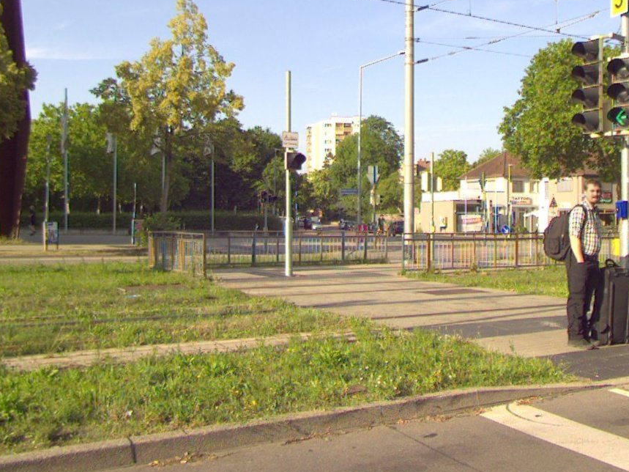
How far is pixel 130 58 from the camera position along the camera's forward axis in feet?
101

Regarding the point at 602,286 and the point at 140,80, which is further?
the point at 140,80

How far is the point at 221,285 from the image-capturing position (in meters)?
12.5

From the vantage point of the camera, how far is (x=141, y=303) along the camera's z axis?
10.6 metres

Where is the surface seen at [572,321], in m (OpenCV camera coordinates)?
(2.72, 0.86, 7.57)

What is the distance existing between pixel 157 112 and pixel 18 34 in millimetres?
11137

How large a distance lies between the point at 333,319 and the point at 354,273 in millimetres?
7171

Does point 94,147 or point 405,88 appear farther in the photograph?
point 94,147

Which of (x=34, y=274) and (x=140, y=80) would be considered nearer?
(x=34, y=274)

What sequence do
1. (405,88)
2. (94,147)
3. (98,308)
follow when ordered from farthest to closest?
(94,147) > (405,88) > (98,308)

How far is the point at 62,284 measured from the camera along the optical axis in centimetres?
1292

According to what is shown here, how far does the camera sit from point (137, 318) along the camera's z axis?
8.59 m

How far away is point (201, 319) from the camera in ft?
29.9

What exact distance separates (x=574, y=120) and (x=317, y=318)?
12.9ft

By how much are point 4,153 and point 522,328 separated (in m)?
33.5

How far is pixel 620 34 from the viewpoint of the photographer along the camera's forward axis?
8486 millimetres

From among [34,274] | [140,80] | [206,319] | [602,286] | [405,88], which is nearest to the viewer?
[602,286]

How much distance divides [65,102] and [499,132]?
3730 centimetres

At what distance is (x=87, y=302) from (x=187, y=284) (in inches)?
125

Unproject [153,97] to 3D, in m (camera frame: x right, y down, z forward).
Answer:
(-6.71, -5.54, 30.01)

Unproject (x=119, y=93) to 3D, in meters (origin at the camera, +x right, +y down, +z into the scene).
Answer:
(-8.38, -5.90, 30.93)

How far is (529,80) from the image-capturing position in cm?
5806

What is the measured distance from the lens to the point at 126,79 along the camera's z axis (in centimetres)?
2911
